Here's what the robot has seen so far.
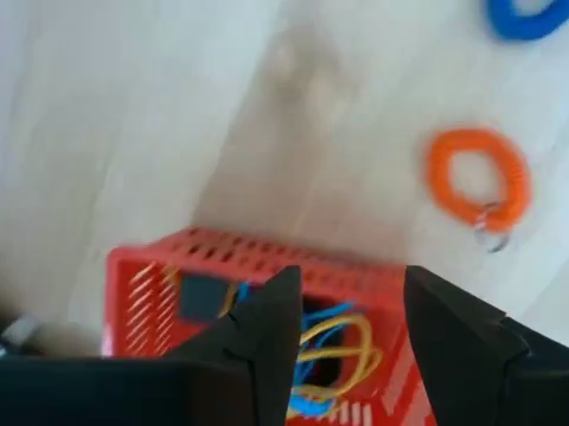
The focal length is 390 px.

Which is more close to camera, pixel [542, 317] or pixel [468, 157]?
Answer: Pixel [468, 157].
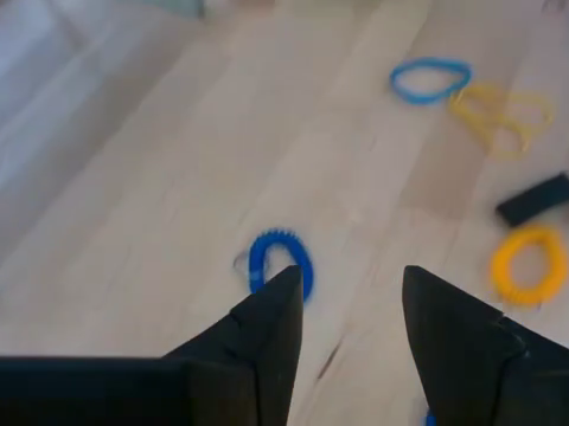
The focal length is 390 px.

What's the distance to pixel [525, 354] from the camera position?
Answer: Approximately 2.2 inches.
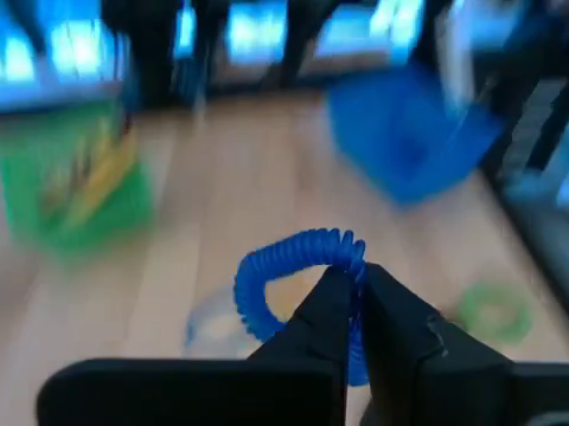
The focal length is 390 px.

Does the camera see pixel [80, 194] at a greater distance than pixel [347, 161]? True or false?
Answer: False.
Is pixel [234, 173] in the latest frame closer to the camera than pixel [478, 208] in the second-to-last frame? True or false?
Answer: False.
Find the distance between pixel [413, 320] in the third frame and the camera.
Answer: Approximately 2.8 inches.
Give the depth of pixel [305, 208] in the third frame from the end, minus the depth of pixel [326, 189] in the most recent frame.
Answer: -8.0 inches.
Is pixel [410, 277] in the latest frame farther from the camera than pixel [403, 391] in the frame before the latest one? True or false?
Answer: True.
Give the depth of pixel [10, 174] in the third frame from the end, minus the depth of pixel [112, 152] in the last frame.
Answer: -5.8 inches.
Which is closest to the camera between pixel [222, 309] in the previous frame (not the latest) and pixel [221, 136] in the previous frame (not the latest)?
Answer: Pixel [222, 309] in the previous frame (not the latest).
